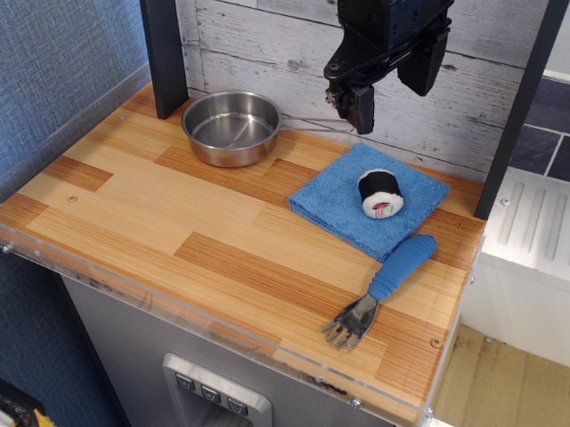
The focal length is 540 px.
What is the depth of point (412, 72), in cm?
38.8
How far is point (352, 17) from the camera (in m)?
0.34
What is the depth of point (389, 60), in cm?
35.0
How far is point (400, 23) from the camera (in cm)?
31.6
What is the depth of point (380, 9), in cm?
30.7
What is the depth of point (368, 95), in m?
0.34
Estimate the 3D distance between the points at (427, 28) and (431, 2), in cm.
1.6
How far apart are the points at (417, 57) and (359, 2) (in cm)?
7.7
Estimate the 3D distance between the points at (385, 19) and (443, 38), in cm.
6.4
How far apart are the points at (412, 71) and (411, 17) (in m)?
0.07
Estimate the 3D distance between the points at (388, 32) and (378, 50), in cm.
1.6
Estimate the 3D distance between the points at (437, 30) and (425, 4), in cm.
1.9
